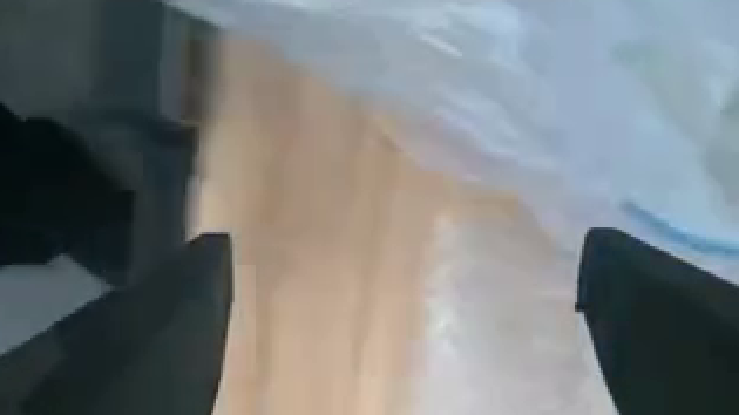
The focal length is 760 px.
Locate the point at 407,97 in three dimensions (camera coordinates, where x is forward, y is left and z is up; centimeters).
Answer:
(28.1, -1.4, 4.1)

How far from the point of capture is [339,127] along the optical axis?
28.1 centimetres

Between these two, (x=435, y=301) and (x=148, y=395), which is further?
(x=435, y=301)

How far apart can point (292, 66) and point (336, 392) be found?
12.0 cm

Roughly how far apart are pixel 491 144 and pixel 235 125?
0.311ft

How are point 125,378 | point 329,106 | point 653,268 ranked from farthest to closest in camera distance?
point 329,106
point 653,268
point 125,378

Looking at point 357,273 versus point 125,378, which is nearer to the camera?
point 125,378

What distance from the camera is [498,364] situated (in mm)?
283

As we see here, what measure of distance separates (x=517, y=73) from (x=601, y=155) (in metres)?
0.043

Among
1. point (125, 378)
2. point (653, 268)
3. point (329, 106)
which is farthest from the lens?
point (329, 106)

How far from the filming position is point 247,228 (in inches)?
11.04

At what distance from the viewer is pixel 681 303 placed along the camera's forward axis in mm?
84

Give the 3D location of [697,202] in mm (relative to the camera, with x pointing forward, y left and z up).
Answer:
(284, -119, 2)

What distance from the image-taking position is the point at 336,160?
281mm

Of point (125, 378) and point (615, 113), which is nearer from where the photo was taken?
point (125, 378)

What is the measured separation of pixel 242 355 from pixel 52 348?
0.711 ft

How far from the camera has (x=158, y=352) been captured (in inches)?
2.93

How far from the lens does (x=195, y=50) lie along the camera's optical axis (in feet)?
0.911

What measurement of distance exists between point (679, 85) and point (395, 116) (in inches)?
4.17

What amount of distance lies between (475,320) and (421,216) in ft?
0.137

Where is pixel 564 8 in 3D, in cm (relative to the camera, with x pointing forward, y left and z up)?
(28.1, -7.2, 7.5)

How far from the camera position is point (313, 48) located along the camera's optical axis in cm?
27.9

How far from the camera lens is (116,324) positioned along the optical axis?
0.244 ft
